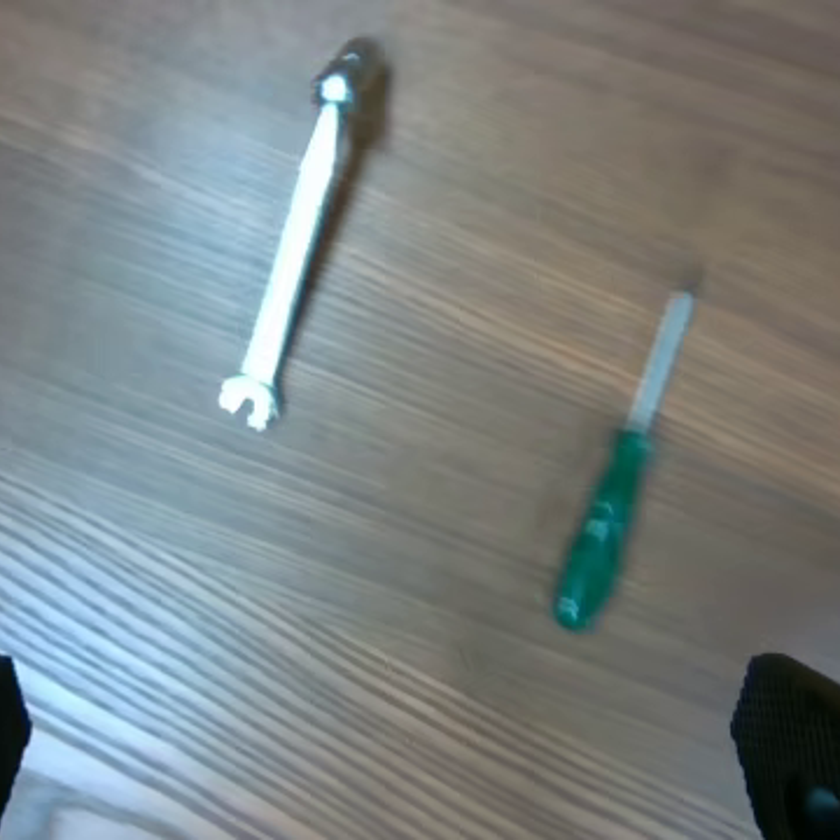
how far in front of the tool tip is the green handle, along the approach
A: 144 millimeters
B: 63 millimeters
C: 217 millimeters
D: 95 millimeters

A

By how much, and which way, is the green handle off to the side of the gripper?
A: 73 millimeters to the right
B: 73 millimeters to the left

A

